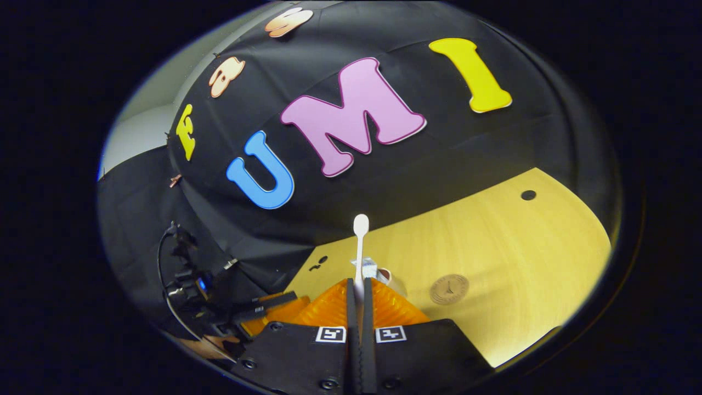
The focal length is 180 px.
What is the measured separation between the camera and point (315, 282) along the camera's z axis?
64.7cm

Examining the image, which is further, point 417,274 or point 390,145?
point 390,145

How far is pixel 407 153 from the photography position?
485 millimetres

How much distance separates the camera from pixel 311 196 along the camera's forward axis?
0.648 metres

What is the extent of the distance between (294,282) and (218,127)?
880 mm

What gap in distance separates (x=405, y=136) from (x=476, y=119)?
24.1 cm

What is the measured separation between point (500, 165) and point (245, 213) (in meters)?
1.103

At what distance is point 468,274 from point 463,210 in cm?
27.5

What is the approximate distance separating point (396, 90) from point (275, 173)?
51.1 cm

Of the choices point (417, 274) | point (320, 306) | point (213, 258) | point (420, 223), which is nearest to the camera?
point (320, 306)

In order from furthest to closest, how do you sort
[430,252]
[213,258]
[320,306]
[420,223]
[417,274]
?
[213,258] > [420,223] > [430,252] > [417,274] > [320,306]

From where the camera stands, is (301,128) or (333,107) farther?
(301,128)

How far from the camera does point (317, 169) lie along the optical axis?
0.569m

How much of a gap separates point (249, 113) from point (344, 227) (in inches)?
25.52

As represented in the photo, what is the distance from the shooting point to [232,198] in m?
0.712

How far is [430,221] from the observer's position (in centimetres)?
57.3

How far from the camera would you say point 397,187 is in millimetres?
569

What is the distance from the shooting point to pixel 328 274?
0.657 m

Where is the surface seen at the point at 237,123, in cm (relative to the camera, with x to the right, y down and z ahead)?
(-43.9, -34.5, 50.2)

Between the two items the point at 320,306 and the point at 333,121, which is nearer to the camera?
the point at 320,306

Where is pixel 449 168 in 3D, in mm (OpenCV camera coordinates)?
(311, -124, 486)

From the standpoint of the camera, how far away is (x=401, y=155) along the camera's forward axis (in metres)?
0.494

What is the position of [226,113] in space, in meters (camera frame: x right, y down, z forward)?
(-0.505, -0.408, 0.482)
